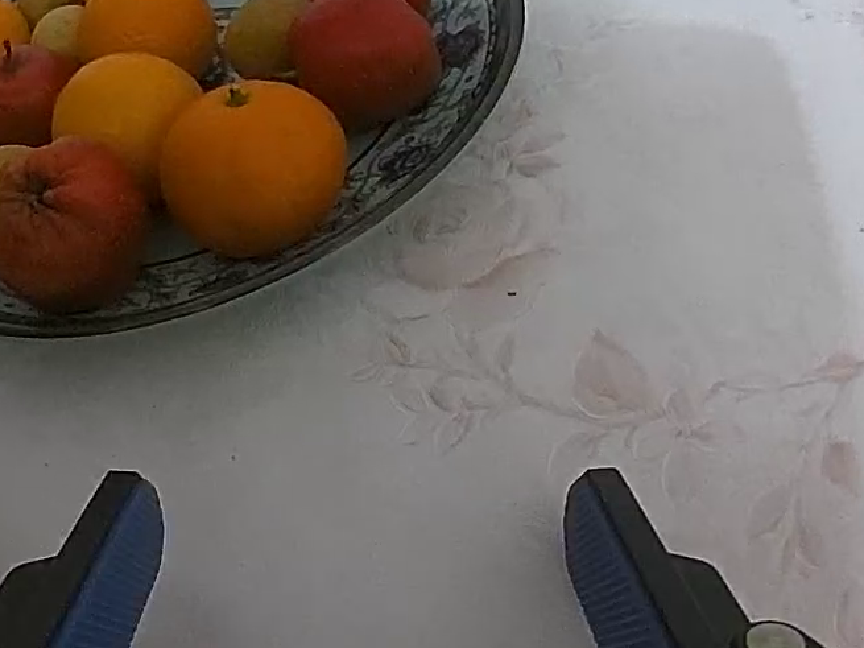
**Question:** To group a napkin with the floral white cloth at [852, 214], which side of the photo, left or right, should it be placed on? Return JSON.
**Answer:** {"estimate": "right"}

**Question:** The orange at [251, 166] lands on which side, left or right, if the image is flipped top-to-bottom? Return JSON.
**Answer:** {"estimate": "left"}

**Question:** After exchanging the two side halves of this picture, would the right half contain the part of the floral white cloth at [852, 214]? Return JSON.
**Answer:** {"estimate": "no"}

